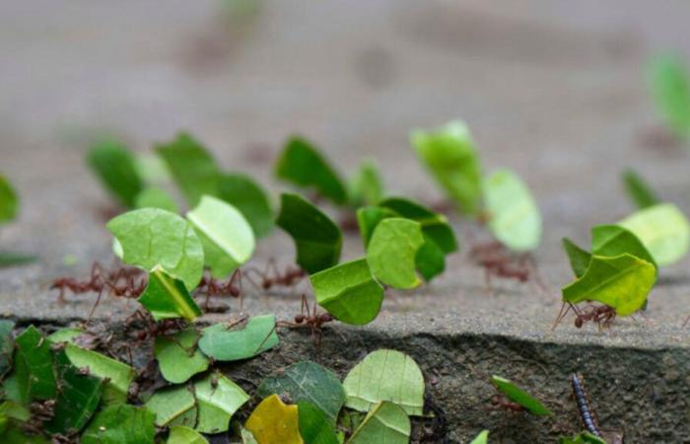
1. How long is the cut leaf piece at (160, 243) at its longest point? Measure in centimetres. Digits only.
1.7
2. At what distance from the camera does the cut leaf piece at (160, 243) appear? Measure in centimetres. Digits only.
25.1
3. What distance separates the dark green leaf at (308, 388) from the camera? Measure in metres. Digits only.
0.241
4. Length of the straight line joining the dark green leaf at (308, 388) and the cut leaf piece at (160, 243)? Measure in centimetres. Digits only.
3.5
